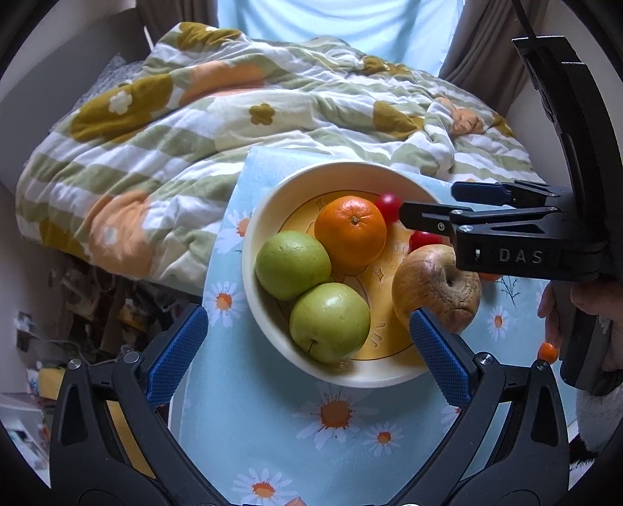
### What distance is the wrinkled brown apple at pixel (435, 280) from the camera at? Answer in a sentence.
The depth of the wrinkled brown apple at pixel (435, 280) is 0.139 metres.

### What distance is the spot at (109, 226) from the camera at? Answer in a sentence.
The depth of the spot at (109, 226) is 0.407 metres.

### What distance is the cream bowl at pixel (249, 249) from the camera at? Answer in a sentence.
The depth of the cream bowl at pixel (249, 249) is 0.176 metres.

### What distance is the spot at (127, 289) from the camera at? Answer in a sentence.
The depth of the spot at (127, 289) is 0.592 metres.

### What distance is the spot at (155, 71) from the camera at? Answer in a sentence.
The depth of the spot at (155, 71) is 0.553 metres.

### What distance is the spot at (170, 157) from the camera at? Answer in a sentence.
The depth of the spot at (170, 157) is 0.484 metres.

